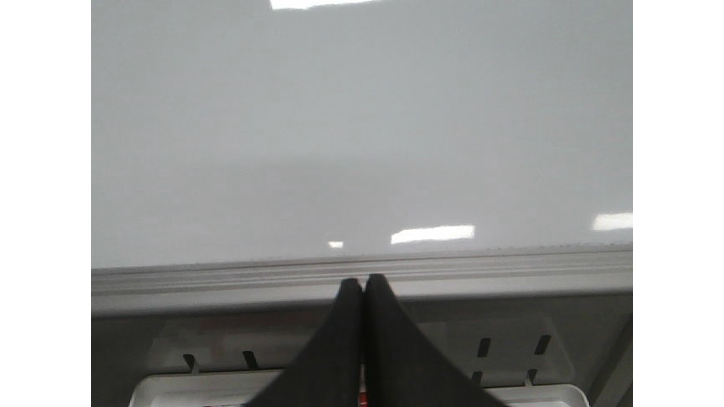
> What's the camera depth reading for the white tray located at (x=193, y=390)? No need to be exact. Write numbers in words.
twenty-nine centimetres
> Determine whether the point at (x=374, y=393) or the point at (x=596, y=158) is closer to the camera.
the point at (x=374, y=393)
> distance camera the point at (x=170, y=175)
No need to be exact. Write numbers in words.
nineteen centimetres
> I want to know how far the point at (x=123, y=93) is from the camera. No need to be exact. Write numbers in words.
nineteen centimetres
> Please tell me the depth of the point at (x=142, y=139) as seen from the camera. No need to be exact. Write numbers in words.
nineteen centimetres
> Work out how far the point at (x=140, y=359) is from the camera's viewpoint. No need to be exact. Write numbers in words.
twenty-eight centimetres
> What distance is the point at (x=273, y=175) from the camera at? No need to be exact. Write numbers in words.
nineteen centimetres
